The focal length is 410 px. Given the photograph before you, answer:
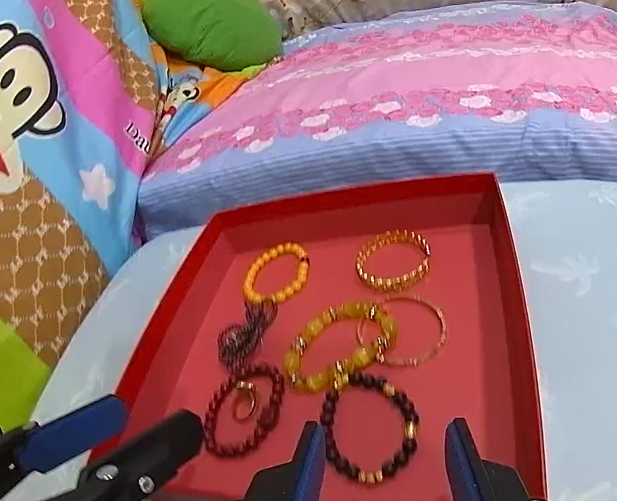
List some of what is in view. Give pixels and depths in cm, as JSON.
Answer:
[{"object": "red tray", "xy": [485, 328], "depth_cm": 23.2}]

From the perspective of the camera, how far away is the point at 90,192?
45.9 cm

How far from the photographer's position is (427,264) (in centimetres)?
28.5

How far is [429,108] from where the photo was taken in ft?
1.459

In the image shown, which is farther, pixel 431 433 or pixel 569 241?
pixel 569 241

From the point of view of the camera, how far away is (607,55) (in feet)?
1.725

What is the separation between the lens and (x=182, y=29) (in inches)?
30.41

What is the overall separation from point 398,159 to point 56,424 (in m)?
0.368

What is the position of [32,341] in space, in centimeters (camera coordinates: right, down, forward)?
(-29.5, 7.6, 36.1)

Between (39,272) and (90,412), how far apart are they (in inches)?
12.05

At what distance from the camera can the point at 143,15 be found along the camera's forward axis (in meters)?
0.740

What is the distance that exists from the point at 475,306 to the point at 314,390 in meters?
0.115

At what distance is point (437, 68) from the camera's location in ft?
1.883

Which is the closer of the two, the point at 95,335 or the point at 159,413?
the point at 159,413

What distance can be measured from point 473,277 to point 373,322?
0.248 feet

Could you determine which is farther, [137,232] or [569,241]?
[137,232]

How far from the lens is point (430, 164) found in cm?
39.8

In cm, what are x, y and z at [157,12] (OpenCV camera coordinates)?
(-33.9, -52.0, 74.7)
